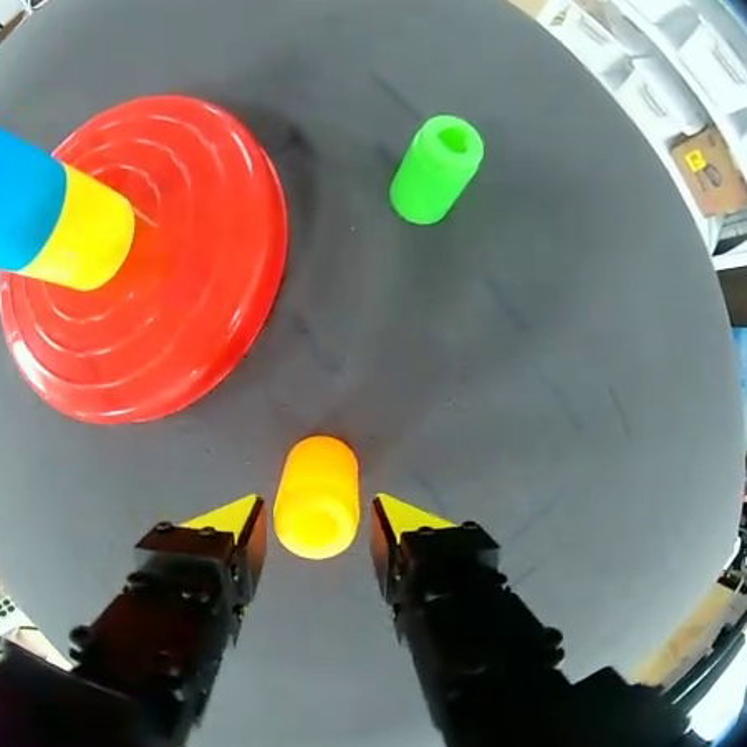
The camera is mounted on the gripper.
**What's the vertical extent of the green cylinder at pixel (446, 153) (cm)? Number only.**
5.0

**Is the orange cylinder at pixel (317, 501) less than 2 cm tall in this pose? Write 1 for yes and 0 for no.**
0

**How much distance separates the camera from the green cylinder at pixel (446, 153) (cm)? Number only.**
9.3

